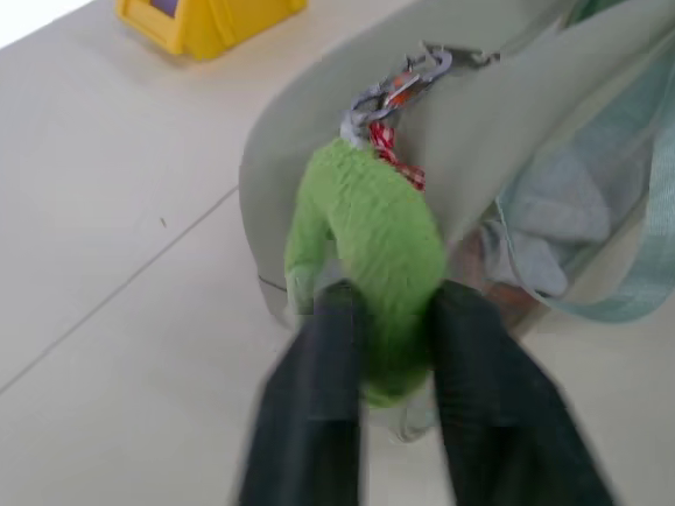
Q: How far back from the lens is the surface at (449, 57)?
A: 5.1 inches
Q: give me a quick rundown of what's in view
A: Dark gripper fingers reach in from the bottom toward a fuzzy green item with a clip and a bit of red and white checked fabric. Behind it is a pale grey-green bag with a light teal strap and some greyish cloth, all on a light surface. Part of a yellow plastic object shows at the top left.
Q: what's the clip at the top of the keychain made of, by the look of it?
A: Shiny silver-coloured metal
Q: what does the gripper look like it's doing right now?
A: It seems to be grasping or handling a plush keychain next to a fabric bag.
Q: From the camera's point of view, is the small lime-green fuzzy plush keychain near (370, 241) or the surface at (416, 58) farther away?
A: The surface at (416, 58)
